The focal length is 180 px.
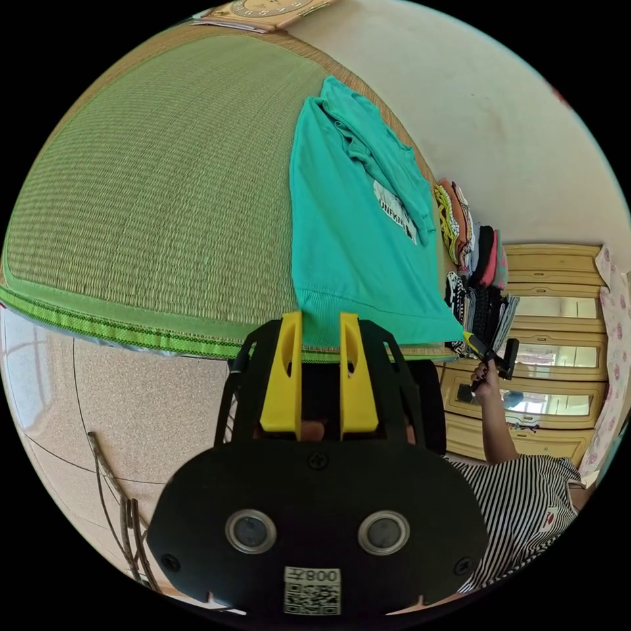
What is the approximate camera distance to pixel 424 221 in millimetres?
576

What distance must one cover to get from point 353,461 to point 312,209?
0.296 metres

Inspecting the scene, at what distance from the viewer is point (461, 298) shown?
87.1 cm

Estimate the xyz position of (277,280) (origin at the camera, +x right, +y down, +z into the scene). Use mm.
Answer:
(-51, -50, 230)

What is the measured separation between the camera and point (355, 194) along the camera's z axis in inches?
13.30

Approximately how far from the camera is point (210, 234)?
0.572ft

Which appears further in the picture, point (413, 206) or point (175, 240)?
point (413, 206)

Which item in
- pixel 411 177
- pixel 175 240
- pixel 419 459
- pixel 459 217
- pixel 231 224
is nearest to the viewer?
pixel 419 459

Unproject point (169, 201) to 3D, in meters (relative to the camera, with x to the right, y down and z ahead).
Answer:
(-0.166, -0.133, 0.140)

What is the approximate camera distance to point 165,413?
62.5cm

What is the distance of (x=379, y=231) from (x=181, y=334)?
426 millimetres

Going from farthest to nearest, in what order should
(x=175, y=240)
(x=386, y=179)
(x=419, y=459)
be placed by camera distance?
(x=386, y=179)
(x=175, y=240)
(x=419, y=459)

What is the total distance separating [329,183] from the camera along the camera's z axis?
29.0 centimetres

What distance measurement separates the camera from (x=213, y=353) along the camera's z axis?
0.180 metres

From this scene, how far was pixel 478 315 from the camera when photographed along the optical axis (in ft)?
3.479

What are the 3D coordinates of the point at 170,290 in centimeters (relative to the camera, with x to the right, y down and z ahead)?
(-15.0, -3.0, 15.2)

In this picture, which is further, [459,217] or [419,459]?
[459,217]

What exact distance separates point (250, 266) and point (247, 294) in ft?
0.111

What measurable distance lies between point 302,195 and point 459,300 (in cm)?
103.7

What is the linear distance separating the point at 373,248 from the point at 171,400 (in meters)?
0.996

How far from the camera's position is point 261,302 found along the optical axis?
0.711ft

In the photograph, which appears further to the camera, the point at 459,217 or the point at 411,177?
the point at 459,217

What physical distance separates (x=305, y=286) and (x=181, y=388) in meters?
0.841
